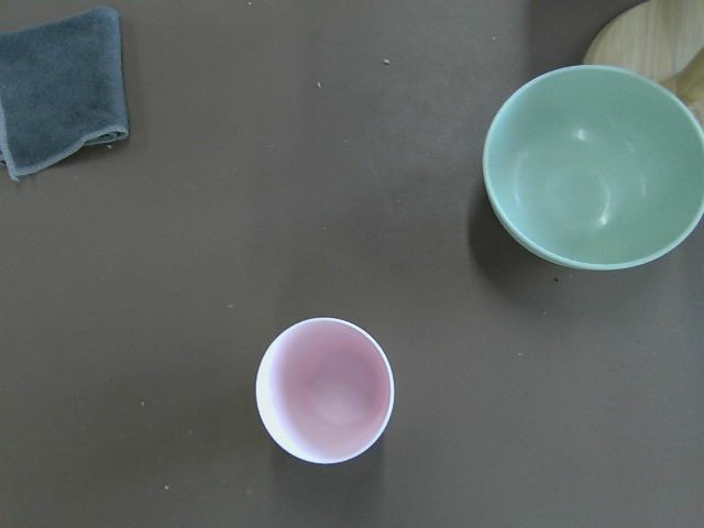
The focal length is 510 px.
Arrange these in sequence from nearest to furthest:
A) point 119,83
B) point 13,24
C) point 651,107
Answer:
1. point 651,107
2. point 119,83
3. point 13,24

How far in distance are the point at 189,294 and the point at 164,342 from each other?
0.040m

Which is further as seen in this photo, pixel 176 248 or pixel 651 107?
pixel 176 248

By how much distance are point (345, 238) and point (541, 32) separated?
0.730 feet

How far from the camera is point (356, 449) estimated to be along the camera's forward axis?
27.4 cm

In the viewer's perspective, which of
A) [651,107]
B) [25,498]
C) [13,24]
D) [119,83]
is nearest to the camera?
[651,107]

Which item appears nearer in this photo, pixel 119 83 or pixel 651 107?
pixel 651 107

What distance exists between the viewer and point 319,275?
0.376 m

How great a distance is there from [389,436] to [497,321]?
0.108m

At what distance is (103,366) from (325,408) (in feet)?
0.559

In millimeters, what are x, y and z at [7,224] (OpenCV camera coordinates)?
(-283, -31, 415)

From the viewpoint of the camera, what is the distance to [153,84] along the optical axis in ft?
1.400

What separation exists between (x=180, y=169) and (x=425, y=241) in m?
0.202

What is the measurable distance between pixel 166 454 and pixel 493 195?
0.286 meters

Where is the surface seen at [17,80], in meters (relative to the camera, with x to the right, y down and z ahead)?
(-0.286, -0.154, 0.430)

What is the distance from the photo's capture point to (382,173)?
0.387 meters

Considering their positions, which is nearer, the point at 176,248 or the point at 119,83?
the point at 176,248

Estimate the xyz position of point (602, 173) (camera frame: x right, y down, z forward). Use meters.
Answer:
(0.174, -0.062, 0.356)

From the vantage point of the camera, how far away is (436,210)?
376 millimetres

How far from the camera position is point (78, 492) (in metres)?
0.363

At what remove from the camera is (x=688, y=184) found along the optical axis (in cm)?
31.4

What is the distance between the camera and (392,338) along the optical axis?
36.1 cm

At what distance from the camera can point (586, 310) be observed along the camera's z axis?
13.74 inches
